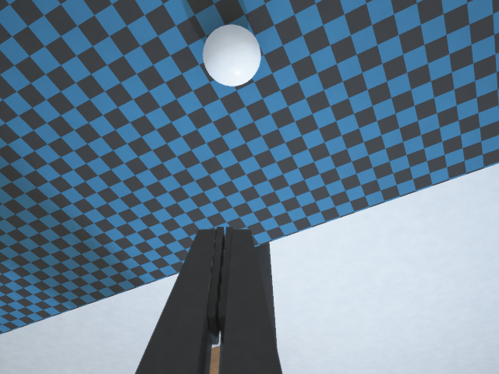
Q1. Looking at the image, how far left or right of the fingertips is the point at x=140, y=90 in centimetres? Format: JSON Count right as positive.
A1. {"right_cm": -6.0}

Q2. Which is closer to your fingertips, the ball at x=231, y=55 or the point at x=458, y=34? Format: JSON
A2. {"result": "ball at x=231, y=55"}

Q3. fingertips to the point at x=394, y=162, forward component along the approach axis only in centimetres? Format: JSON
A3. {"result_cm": 12.7}

